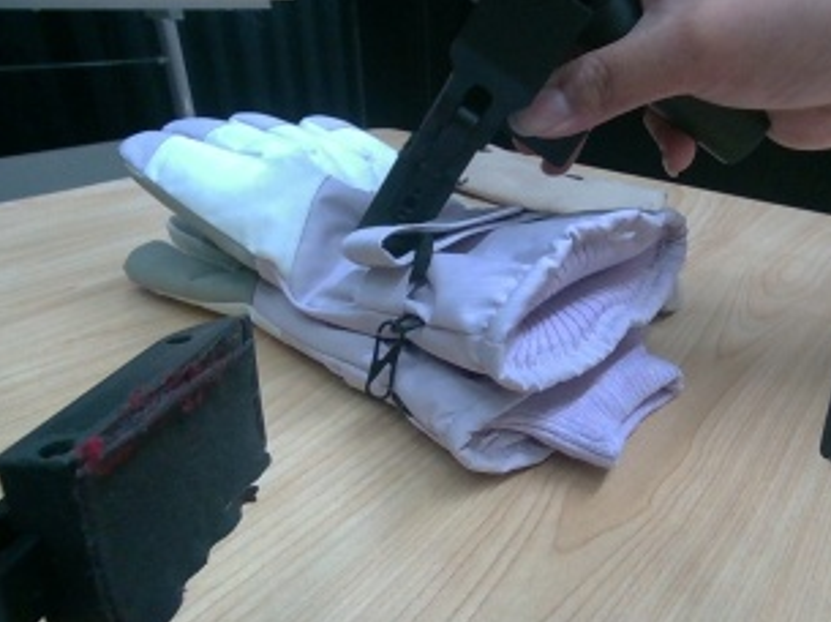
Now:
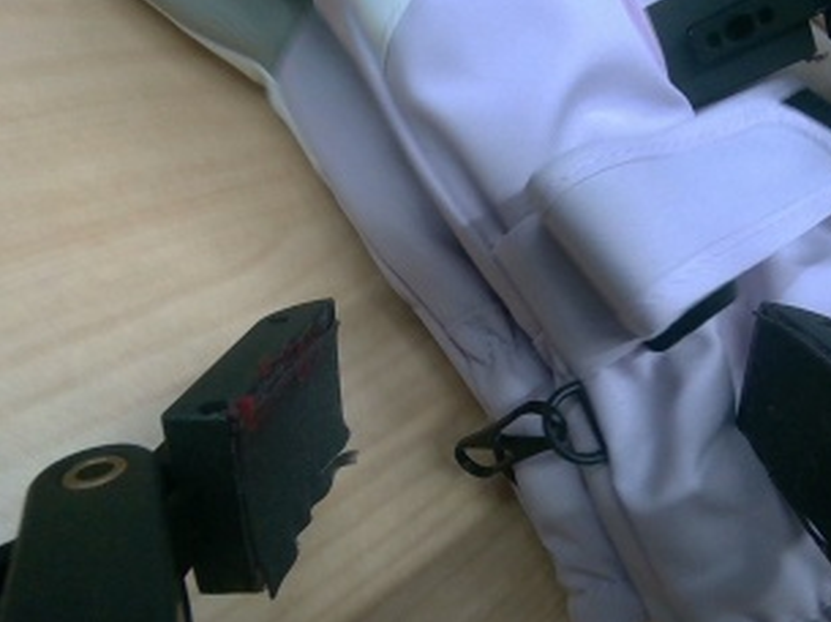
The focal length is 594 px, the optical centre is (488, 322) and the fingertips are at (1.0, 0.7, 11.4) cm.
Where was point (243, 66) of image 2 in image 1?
[233, 310]
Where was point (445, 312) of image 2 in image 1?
[354, 354]
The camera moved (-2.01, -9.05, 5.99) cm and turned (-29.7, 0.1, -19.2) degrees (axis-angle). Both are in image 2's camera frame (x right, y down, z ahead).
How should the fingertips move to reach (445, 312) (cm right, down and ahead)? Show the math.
Match in image 1: (354, 354)
Lens distortion: small
Corrected for the turn = (354, 354) rotated by (29.7, -0.1, 19.2) degrees = (388, -26)
Parallax in y = -26 - 312 = -338 px
Pixels from centre = -26 - 322 = -348 px
Depth = (focal length * move down - pixels from centre * move ahead) / parallax = (594 * (-9.05) - (-348) * 5.99) / (-338) = (-5375.7 - (-2084.52)) / (-338) = -3291.18 / (-338) = 9.7 cm
Right of the camera = (x - centre x) * depth / focal length = (445 - 488) * 9.7 / 594 = -0.7 cm
Down from the camera = (y - centre y) * depth / focal length = (312 - 322) * 9.7 / 594 = -0.2 cm
From the fingertips = (right, down, depth) - fingertips = (-0.7, -0.2, 9.7) - (1.0, 0.7, 11.4) = (-1.7, -0.9, -1.7) cm
Is that point where the fingertips would close? maybe
